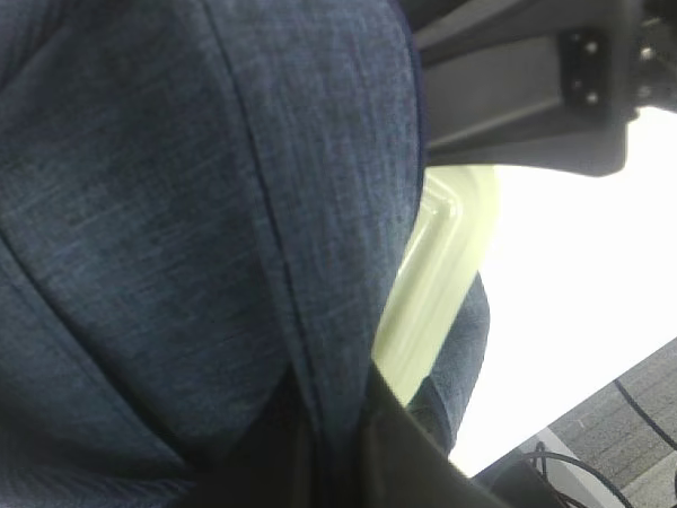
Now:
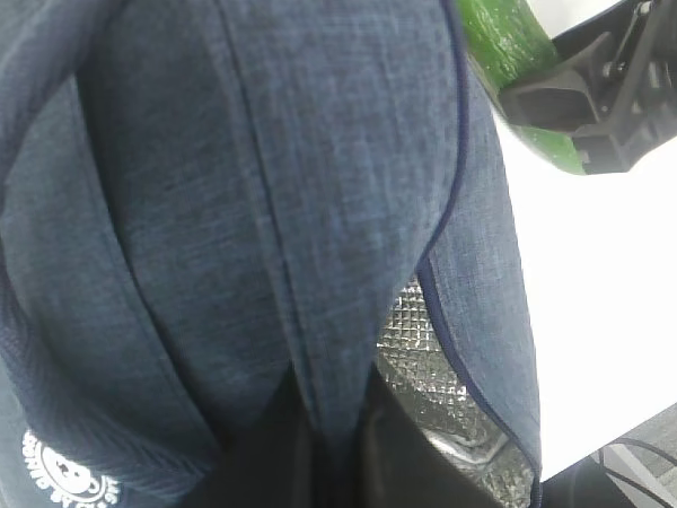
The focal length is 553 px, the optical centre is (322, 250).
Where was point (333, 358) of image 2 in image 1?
moved
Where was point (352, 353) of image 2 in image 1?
moved
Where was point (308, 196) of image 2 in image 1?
moved
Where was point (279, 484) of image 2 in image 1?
on the gripper
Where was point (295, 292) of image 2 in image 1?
moved
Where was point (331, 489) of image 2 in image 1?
on the gripper
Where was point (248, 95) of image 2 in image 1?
moved
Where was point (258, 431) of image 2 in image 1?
on the gripper
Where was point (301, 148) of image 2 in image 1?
moved
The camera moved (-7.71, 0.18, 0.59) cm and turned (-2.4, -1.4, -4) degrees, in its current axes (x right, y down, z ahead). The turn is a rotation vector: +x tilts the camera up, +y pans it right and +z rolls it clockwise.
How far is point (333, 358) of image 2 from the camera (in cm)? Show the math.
In image 1: it moved, so can't triangulate
Depth by eye ≈ 8.8 cm
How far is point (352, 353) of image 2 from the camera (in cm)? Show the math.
In image 1: it moved, so can't triangulate
Depth by eye ≈ 9.0 cm
